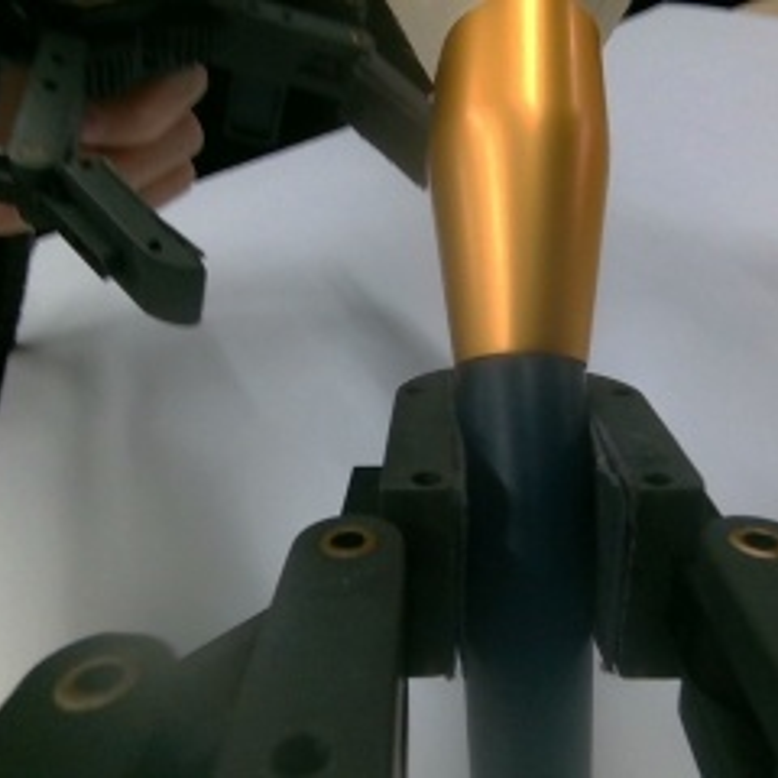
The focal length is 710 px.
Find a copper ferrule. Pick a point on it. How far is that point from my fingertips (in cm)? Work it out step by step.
Where the fingertips would meet: pixel (508, 428), depth ≈ 11.2 cm
Copper ferrule: pixel (517, 134), depth ≈ 7.7 cm
Ahead = object depth − fingertip depth = 7.7 − 11.2 = -3.5 cm
Right of the fingertips ≈ -0.2 cm
Down from the fingertips ≈ -3.4 cm
Straight-line distance = √(ahead² + right² + down²) = √((-3.5)² + (-0.2)² + (-3.4)²) = 4.9 cm
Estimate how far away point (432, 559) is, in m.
0.071
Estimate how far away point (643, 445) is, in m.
0.077
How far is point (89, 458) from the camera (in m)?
0.274
